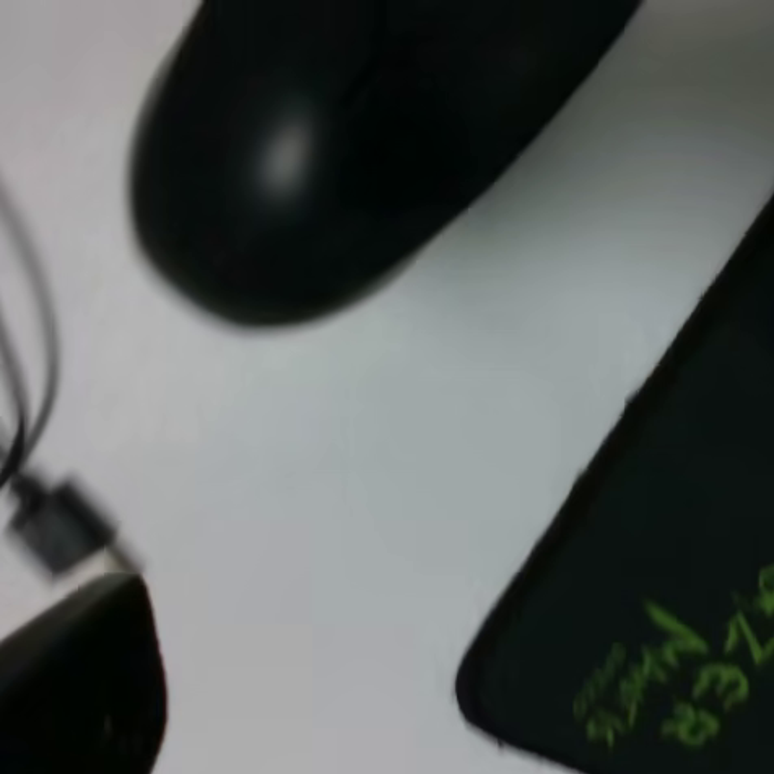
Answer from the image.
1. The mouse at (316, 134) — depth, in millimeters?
The mouse at (316, 134) sits about 152 millimeters away.
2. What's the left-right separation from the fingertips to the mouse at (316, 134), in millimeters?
It comes to 36 millimeters to the left.
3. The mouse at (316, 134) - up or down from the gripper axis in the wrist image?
Up.
